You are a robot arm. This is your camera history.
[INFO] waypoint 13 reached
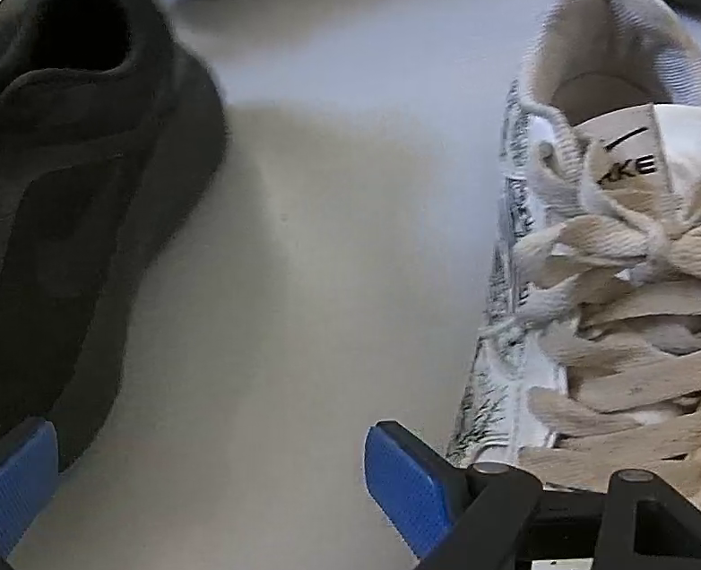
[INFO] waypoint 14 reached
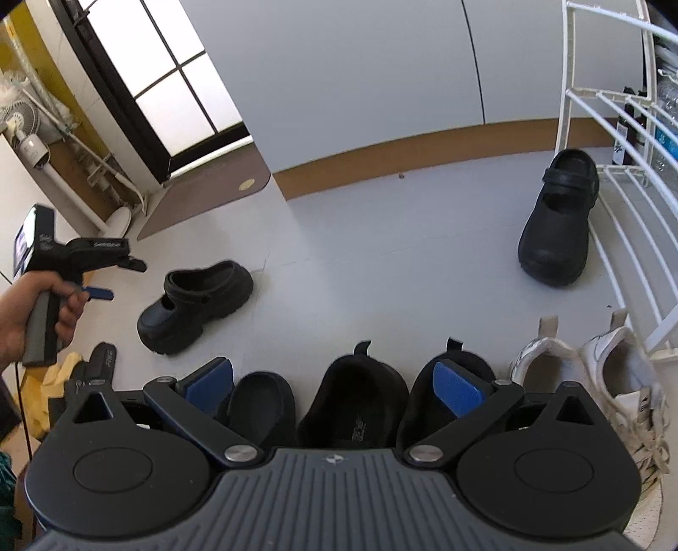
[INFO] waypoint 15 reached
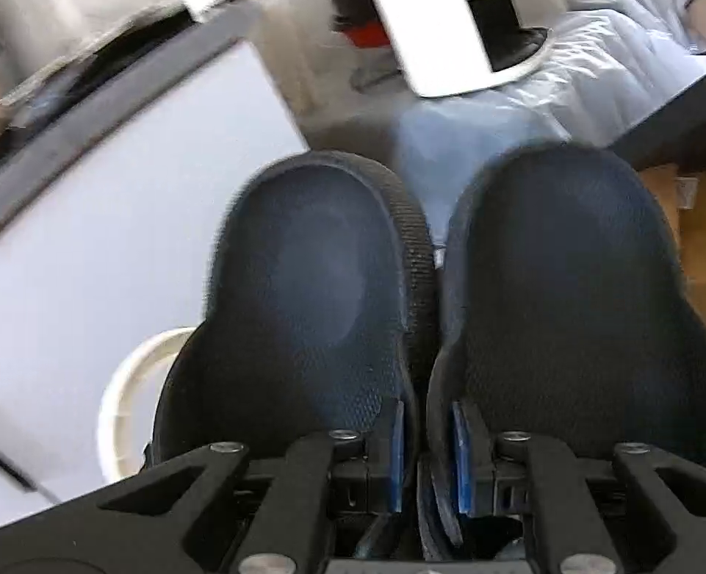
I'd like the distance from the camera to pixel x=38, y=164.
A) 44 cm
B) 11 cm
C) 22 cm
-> A) 44 cm
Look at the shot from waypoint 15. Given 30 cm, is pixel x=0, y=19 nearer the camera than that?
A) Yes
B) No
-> B) No
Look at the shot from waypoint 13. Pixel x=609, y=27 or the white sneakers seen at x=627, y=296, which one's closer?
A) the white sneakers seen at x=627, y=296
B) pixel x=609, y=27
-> A) the white sneakers seen at x=627, y=296
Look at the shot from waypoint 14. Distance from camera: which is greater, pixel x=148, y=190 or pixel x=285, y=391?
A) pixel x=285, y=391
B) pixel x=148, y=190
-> B) pixel x=148, y=190
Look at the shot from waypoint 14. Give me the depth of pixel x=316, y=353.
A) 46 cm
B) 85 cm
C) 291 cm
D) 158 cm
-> A) 46 cm
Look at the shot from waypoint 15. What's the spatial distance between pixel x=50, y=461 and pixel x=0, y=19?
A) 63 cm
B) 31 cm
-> A) 63 cm
